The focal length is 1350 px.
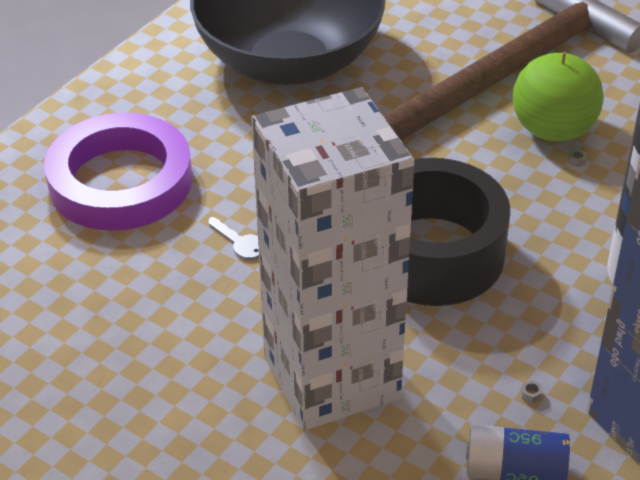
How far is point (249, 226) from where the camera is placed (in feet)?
3.341

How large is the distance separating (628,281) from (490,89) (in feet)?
1.252

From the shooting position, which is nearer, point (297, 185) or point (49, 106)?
point (297, 185)

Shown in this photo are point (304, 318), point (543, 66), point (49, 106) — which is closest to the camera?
point (304, 318)

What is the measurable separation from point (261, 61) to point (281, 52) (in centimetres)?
9.4

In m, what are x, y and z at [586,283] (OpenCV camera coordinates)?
(0.192, 0.031, 0.973)

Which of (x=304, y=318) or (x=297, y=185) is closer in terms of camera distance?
(x=297, y=185)

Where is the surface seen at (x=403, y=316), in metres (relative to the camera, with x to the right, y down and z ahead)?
(0.052, 0.048, 0.840)

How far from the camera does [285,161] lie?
0.751m

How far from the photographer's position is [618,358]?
0.830 meters

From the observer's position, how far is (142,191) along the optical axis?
3.319ft

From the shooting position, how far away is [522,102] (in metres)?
1.060

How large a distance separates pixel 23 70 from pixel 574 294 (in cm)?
190.2

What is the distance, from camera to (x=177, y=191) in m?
1.024

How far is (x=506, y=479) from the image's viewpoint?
835mm

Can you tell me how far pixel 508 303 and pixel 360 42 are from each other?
26.6 centimetres

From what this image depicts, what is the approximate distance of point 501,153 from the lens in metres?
1.078

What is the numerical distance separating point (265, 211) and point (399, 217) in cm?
8.5

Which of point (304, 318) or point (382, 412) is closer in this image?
point (304, 318)

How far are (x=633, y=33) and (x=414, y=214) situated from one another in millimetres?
288

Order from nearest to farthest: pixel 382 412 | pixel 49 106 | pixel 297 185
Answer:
pixel 297 185
pixel 382 412
pixel 49 106

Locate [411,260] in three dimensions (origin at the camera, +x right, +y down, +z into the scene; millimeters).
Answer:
(63, 14, 932)

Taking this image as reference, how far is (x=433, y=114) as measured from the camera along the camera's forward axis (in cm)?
108.9
